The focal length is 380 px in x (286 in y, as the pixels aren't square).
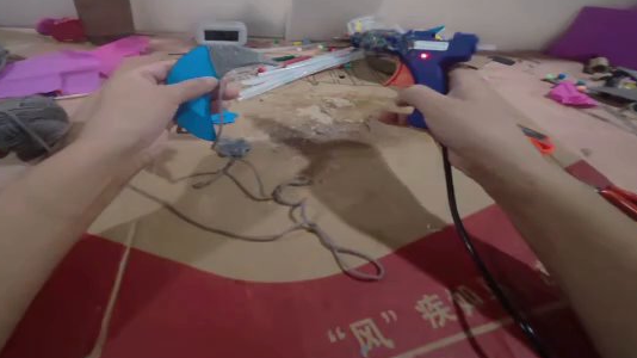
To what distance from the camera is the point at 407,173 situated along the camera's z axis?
399 mm

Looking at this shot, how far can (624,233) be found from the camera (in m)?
0.256

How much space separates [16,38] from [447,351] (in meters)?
0.732

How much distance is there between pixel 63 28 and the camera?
19.96 inches

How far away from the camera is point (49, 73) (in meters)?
0.417

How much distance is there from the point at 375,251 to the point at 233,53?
0.235 m

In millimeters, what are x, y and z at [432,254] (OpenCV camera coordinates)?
(80, 67, 329)

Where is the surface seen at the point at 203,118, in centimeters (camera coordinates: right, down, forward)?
(-9.5, -6.3, 29.9)

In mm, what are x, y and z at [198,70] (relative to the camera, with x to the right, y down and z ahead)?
(-102, -120, 293)

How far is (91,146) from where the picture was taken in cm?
22.5

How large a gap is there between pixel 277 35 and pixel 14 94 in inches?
16.89

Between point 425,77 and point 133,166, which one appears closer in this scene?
point 133,166

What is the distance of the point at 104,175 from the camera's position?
23.4 cm

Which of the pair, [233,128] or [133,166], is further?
[233,128]

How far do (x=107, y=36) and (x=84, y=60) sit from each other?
0.463 feet

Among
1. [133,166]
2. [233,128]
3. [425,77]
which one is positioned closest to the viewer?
[133,166]

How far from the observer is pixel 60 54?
16.88 inches

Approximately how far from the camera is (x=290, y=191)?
13.67 inches

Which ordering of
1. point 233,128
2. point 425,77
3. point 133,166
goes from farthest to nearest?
1. point 233,128
2. point 425,77
3. point 133,166

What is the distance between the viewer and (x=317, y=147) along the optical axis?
0.403 meters

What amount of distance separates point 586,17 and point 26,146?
871mm

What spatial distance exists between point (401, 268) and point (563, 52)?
0.665 meters

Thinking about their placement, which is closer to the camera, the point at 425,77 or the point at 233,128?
the point at 425,77
